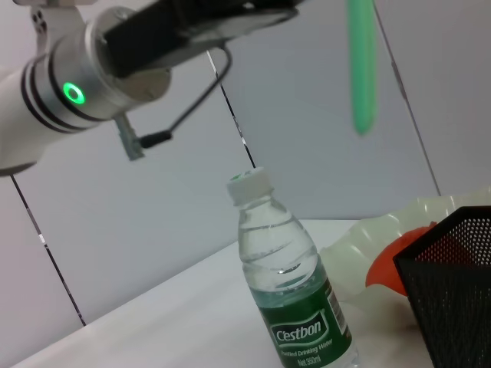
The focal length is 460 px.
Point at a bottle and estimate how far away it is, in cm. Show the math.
Pixel: (288, 300)
Edges: (250, 290), (321, 261)
Size in the image = sqrt((321 - 250)^2 + (290 - 261)^2) = 77 px
Actual size ≈ 5.7 cm
Distance from the camera = focal length * actual size / size in the image = 460 * 5.7 / 77 = 34.1 cm
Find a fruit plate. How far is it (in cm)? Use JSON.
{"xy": [368, 240], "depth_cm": 50.8}
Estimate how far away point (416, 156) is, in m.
0.60
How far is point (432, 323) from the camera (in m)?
0.27
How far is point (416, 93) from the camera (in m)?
0.56
